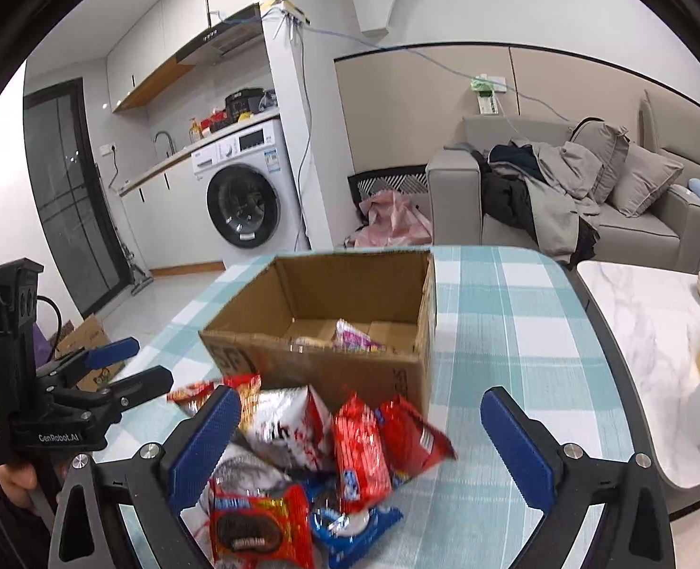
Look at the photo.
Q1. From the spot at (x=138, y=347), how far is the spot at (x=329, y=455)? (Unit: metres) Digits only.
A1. 0.206

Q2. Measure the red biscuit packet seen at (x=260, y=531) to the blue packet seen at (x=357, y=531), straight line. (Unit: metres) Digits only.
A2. 0.066

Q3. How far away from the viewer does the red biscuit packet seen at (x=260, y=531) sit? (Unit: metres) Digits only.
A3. 0.134

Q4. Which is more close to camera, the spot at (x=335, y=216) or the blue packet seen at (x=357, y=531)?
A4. blue packet seen at (x=357, y=531)

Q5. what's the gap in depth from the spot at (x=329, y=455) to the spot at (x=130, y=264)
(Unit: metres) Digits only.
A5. 2.024

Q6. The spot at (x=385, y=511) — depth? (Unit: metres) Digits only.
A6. 0.157

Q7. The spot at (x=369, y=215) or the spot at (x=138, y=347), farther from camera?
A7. spot at (x=369, y=215)

